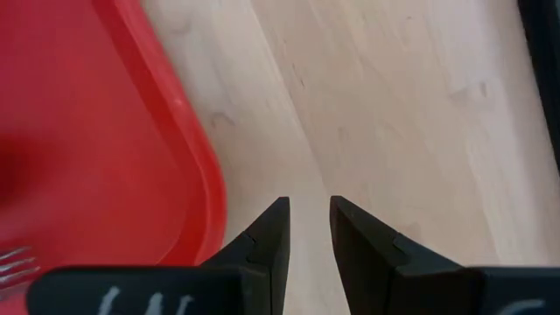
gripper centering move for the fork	14.7 cm left, then 4.9 cm down
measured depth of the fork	14.7 cm
